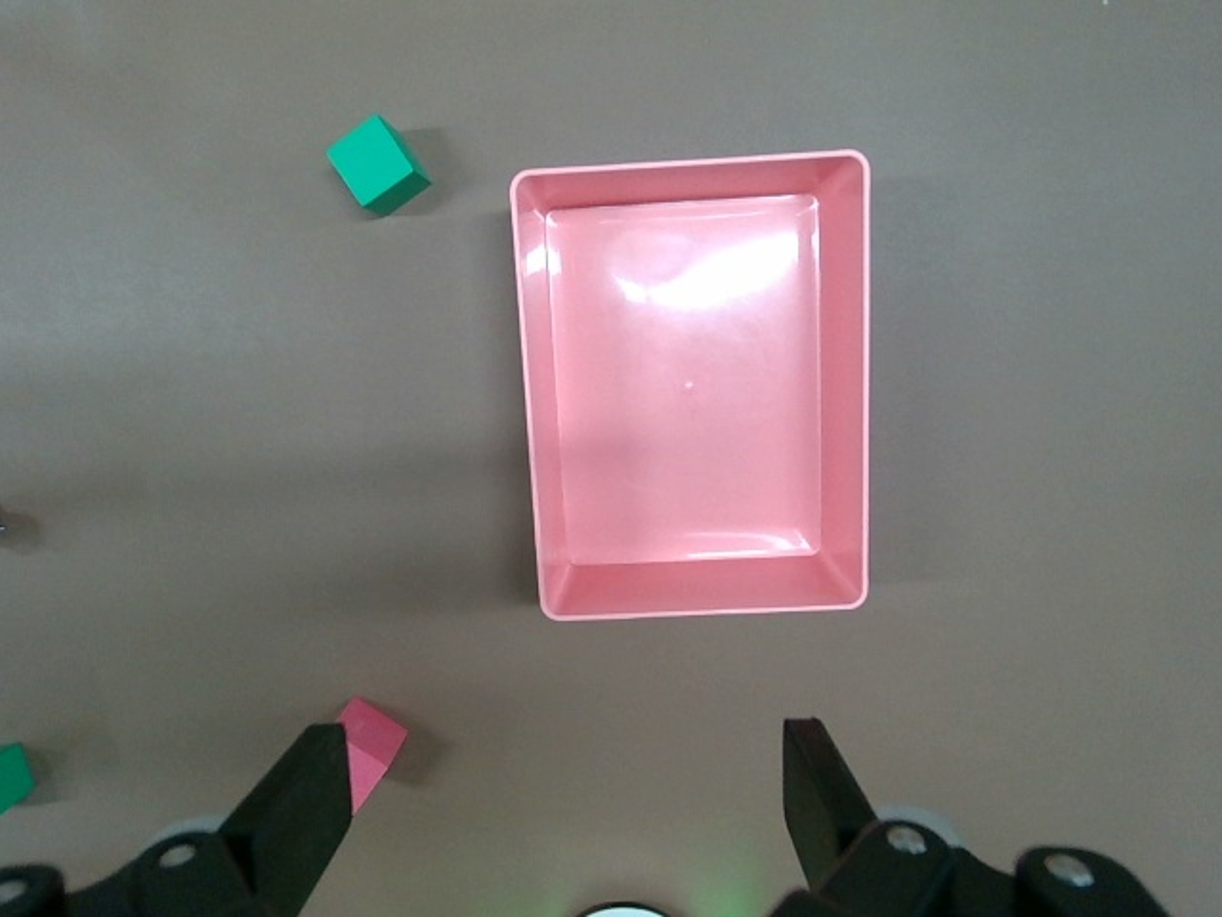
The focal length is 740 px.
Compared with the green cube at (375, 161), is the pink tray at (694, 295) the object that calls for a wider grip from the robot hand?

yes

To look directly at the green cube at (375, 161), should a person sharing the camera's viewpoint turn right or left?

left

